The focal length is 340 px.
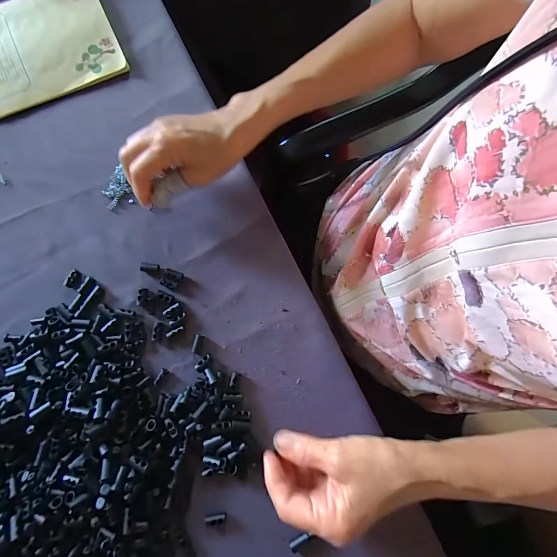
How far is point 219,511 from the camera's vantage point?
1.083ft

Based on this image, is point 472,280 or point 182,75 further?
point 182,75

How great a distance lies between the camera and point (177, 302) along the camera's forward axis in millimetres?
343

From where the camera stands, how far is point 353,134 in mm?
414

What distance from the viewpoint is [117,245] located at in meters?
0.348

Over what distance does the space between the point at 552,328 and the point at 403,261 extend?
0.350 feet

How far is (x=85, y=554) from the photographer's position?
1.013 feet

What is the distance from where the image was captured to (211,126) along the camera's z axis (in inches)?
11.10

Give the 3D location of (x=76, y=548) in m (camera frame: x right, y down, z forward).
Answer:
(-0.173, 0.226, 0.308)

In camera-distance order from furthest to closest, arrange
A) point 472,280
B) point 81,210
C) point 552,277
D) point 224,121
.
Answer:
1. point 81,210
2. point 224,121
3. point 472,280
4. point 552,277

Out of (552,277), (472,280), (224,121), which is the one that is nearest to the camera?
(552,277)

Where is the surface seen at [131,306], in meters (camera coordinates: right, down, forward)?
(-0.148, 0.026, 0.340)

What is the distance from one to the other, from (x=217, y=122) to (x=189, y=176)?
53mm

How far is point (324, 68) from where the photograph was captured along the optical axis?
305 millimetres

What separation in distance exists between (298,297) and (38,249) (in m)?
0.275

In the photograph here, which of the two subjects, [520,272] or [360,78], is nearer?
[520,272]

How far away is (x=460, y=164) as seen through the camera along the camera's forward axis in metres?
0.222

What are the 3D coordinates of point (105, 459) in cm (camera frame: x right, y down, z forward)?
(-15.1, 15.3, 30.5)

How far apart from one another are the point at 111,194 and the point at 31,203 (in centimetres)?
8.8

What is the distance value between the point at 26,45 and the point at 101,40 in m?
0.085

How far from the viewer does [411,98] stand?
0.402m

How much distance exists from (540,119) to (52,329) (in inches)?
15.83
